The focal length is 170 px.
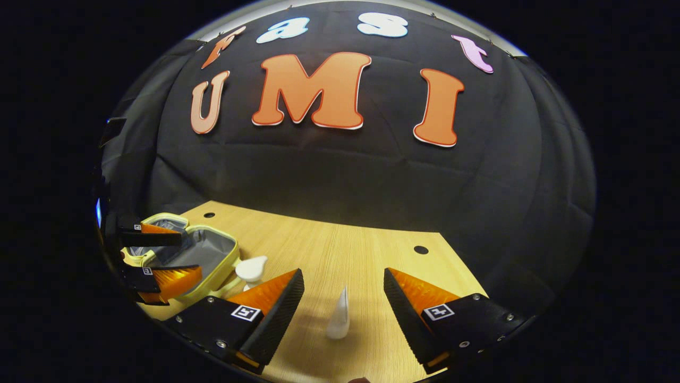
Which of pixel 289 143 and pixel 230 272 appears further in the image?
pixel 289 143

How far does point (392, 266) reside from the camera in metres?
0.409

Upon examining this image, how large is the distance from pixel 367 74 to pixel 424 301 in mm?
565

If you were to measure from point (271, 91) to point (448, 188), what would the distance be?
694 millimetres

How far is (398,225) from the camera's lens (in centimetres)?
58.7

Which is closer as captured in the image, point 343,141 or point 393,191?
point 343,141

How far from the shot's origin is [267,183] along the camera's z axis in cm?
56.7

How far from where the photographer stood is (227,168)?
1.830ft

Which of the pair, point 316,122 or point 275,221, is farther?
point 275,221

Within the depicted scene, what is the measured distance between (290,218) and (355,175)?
0.305m

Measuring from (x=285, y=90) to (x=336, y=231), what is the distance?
1.812ft

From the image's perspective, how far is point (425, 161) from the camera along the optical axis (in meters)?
0.469

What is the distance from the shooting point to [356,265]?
16.03 inches

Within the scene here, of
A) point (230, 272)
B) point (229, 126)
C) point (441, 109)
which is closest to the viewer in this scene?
point (230, 272)

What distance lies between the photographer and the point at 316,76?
391mm

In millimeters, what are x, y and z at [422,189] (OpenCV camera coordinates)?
(264, -23, 512)

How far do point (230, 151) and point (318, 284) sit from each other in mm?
582

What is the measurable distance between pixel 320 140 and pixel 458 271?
60.7 centimetres

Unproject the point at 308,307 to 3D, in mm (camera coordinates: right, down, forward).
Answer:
(-64, 249, 263)

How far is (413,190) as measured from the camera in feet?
1.695

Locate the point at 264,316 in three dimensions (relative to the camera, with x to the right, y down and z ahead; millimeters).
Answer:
(-43, 77, 66)

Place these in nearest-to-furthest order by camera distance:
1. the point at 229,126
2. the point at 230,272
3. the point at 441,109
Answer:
1. the point at 230,272
2. the point at 441,109
3. the point at 229,126

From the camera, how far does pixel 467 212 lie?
52.3cm
